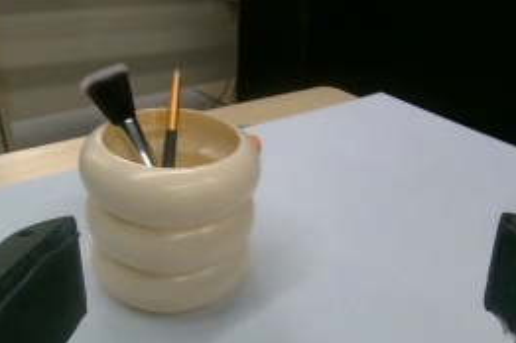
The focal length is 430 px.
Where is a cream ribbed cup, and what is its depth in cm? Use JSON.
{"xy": [168, 215], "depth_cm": 21.5}
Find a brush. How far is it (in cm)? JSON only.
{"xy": [105, 85], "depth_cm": 23.4}
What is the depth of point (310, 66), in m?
1.49
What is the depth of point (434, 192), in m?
0.42
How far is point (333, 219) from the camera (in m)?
0.36
